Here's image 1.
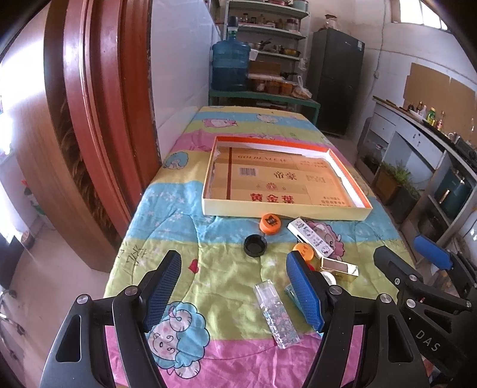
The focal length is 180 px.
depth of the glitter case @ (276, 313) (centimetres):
16.3
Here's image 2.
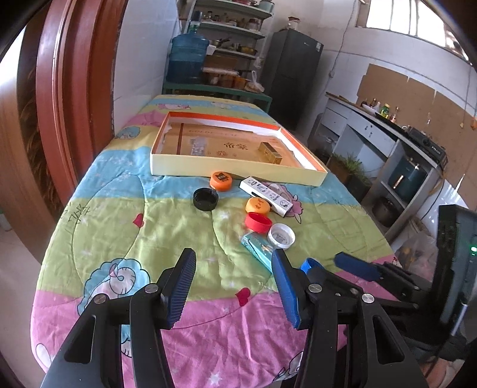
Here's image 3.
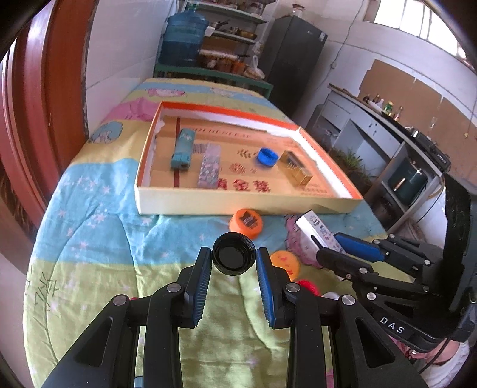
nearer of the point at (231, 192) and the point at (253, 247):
point at (253, 247)
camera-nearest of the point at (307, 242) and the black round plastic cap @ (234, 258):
black round plastic cap @ (234, 258)
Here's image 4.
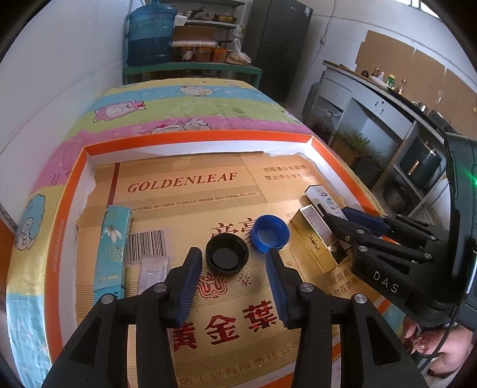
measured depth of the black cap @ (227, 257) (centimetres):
12.8
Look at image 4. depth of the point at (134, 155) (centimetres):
17.9
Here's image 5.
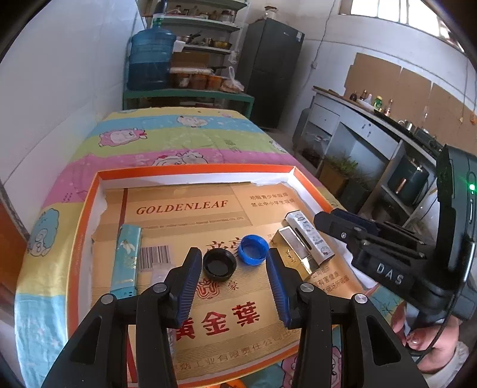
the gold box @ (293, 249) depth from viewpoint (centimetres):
17.9
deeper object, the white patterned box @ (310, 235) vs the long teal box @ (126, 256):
white patterned box
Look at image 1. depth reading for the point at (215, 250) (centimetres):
23.4
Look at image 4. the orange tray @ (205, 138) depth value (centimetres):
19.8
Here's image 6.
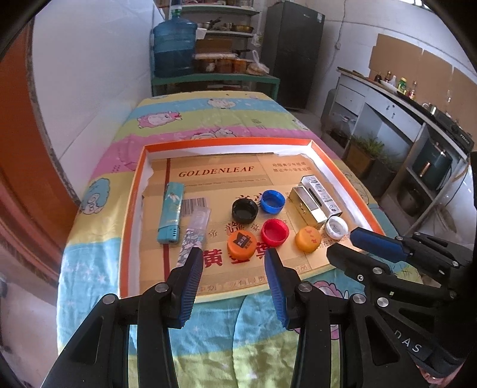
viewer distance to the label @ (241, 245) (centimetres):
18.1
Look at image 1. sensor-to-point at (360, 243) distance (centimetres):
25.2
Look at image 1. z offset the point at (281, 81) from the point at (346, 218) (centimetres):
81.6
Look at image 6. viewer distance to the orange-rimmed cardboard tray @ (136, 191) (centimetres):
20.4
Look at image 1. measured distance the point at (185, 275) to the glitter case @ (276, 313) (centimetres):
11.3
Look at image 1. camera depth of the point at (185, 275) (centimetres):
20.5
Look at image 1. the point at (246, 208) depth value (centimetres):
26.3
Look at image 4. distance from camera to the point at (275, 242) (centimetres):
14.6
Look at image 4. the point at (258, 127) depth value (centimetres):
29.7
